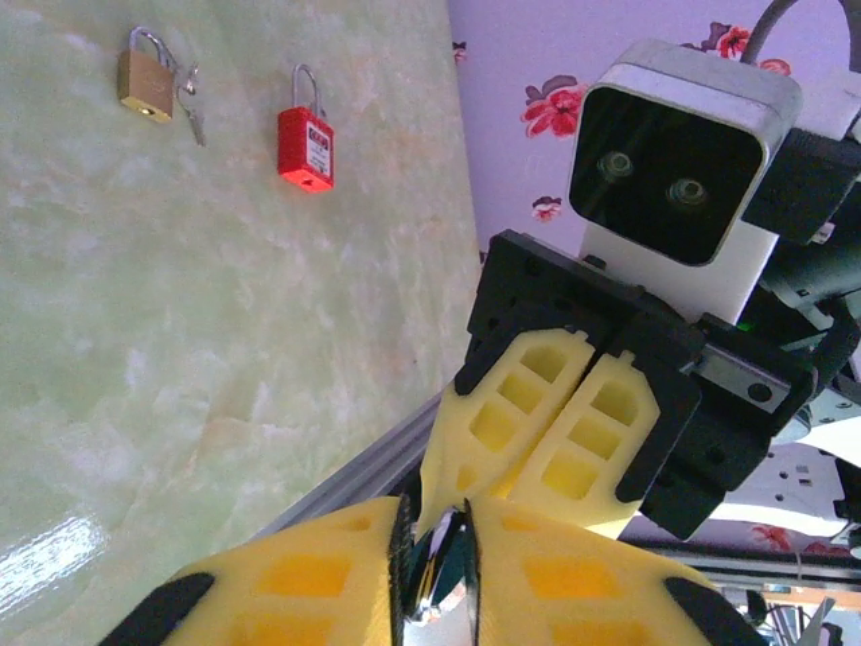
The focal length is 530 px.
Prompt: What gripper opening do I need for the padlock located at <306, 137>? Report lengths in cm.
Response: Somewhere near 3.7 cm.

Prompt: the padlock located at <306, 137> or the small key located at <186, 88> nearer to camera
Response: The small key, I think.

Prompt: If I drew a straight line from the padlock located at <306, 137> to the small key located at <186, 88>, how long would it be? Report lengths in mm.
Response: Somewhere around 83 mm.

